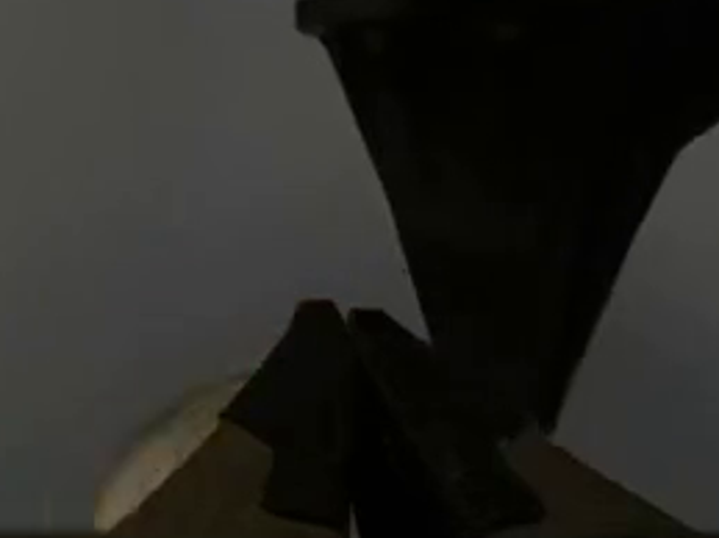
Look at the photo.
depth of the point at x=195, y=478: 66 mm
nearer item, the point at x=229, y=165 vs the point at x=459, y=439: the point at x=459, y=439
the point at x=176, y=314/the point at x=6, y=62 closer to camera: the point at x=176, y=314
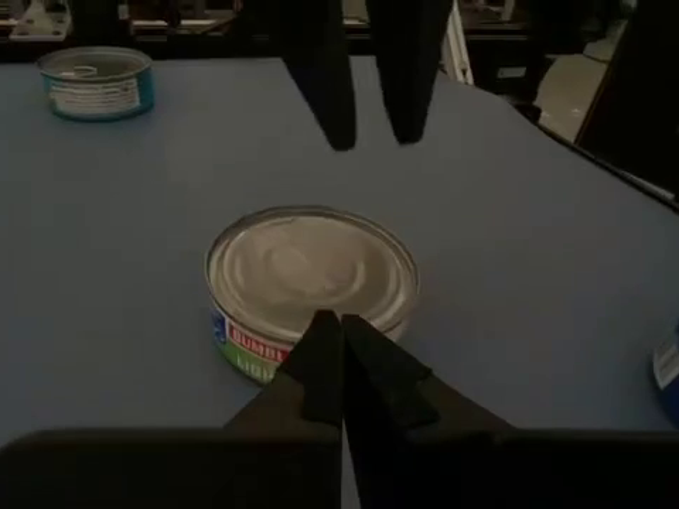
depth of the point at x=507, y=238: 275 mm
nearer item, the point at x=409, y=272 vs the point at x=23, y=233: the point at x=409, y=272
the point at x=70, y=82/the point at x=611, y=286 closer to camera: the point at x=611, y=286
